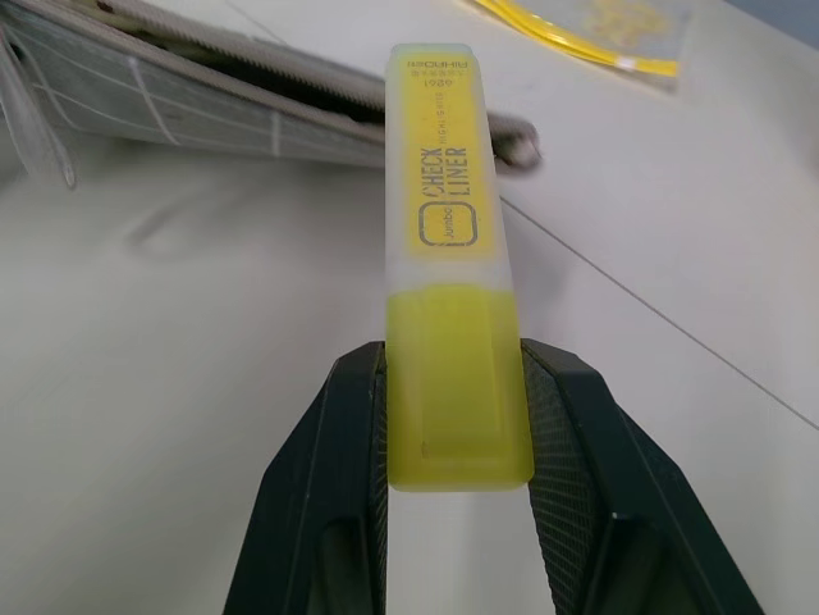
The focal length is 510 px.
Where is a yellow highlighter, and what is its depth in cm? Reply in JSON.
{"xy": [458, 436], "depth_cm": 8.2}
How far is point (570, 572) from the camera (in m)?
0.07
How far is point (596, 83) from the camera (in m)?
0.32
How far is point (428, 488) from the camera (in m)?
0.08
